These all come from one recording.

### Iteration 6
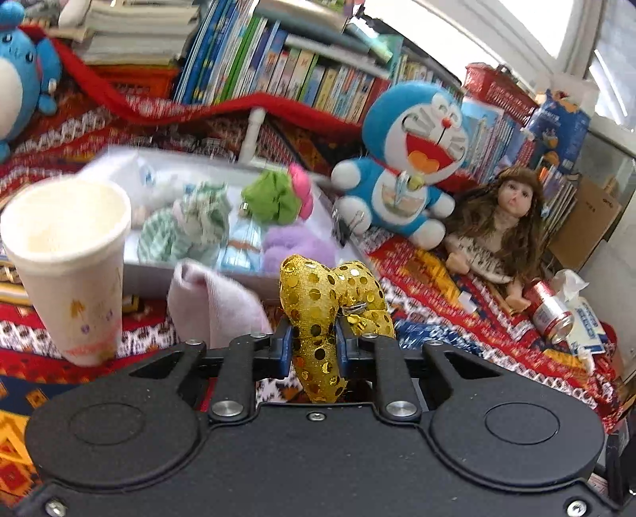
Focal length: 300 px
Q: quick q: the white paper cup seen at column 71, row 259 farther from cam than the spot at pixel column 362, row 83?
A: no
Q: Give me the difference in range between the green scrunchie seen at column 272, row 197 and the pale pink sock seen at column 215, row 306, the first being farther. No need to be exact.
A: 15 centimeters
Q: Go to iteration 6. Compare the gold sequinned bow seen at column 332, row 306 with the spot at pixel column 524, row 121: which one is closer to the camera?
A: the gold sequinned bow seen at column 332, row 306
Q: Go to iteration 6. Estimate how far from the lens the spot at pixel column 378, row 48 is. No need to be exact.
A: 45 centimeters

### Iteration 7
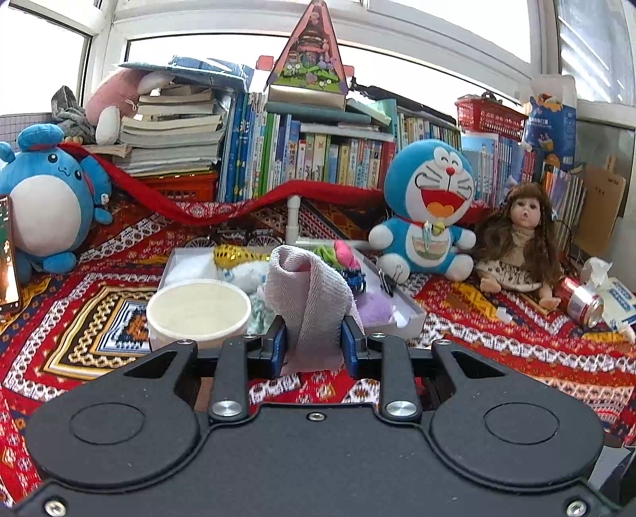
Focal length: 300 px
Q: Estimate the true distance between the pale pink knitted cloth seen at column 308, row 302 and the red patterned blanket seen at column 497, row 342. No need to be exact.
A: 33 centimeters
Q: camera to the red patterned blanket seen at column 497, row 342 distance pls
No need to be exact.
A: 33 centimeters

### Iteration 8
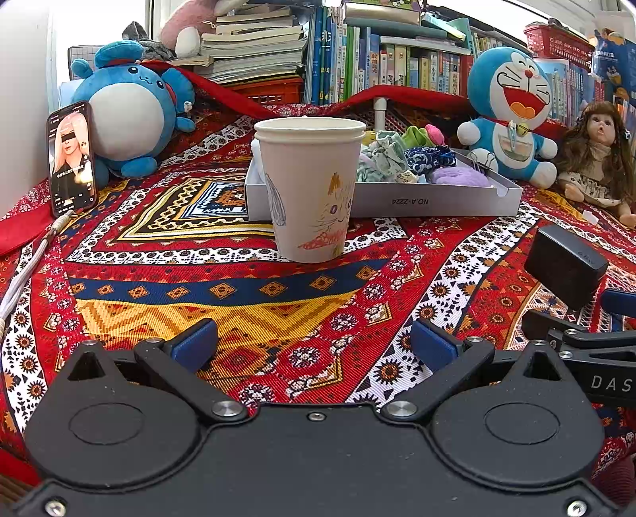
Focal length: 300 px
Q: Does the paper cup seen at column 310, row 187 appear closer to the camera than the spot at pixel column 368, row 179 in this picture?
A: yes
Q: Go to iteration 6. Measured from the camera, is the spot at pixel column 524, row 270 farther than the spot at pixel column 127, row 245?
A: yes
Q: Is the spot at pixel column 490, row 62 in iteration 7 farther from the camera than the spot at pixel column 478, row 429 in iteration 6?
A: yes
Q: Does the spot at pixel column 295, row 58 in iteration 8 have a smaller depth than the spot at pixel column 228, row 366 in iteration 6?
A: no
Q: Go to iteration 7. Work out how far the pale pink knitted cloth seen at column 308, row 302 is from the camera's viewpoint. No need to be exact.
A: 13 centimeters
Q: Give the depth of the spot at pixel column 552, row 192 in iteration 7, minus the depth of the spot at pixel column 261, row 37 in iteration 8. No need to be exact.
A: 23 centimeters
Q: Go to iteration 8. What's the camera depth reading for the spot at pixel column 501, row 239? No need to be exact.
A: 24 centimeters
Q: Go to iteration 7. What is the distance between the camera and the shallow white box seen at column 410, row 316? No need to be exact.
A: 32 centimeters
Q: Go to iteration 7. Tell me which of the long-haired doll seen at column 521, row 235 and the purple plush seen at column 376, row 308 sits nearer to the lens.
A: the purple plush
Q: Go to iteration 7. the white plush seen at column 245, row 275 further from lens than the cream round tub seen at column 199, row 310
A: yes
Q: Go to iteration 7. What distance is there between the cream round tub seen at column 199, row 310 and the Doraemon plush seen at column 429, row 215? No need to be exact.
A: 38 centimeters
